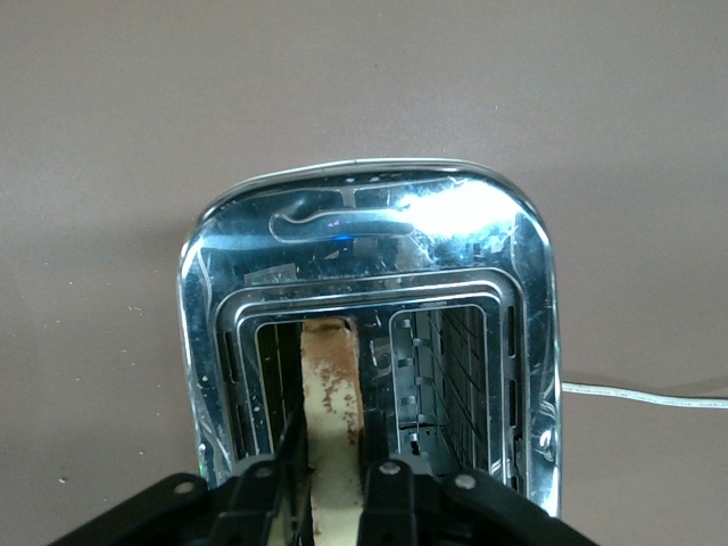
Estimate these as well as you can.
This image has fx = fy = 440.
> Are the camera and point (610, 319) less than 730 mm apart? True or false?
True.
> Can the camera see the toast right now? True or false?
True.
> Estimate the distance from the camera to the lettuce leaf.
I can't tell, because I don't see any lettuce leaf.
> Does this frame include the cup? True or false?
False.
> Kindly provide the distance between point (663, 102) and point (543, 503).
About 308 mm.
